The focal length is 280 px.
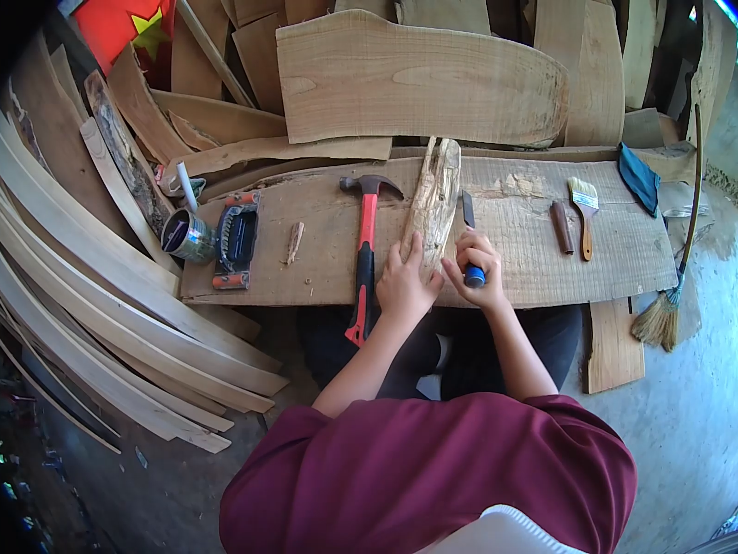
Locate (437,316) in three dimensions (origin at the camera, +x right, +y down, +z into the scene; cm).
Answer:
(16.8, 9.6, 67.7)

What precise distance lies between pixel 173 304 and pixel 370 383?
532mm

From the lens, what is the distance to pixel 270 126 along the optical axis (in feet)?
2.072

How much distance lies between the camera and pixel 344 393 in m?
0.426

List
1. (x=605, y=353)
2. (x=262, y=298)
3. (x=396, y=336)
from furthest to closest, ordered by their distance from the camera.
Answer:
(x=605, y=353), (x=262, y=298), (x=396, y=336)

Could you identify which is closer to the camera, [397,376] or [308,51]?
[308,51]

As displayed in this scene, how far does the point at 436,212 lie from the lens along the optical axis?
0.492m

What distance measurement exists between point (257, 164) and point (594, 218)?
0.829m

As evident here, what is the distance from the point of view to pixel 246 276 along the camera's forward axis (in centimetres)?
56.6

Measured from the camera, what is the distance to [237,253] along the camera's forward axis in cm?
57.2

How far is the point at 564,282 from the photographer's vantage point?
0.452 meters

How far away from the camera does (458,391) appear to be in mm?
583

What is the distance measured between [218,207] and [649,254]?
41.73 inches

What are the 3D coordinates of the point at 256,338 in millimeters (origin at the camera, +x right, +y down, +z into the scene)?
(-372, 199, 863)

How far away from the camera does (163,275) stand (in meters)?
0.594

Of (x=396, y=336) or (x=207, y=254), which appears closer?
(x=396, y=336)

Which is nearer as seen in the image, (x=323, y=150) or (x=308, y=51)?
(x=308, y=51)

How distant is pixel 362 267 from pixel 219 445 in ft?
2.601

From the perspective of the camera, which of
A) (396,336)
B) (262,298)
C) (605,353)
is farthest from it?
(605,353)

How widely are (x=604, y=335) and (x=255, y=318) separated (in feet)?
3.666

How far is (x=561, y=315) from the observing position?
518 millimetres

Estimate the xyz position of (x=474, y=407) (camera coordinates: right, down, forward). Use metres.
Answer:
(0.114, 0.143, 0.271)

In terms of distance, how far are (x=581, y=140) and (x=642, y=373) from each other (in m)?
0.787
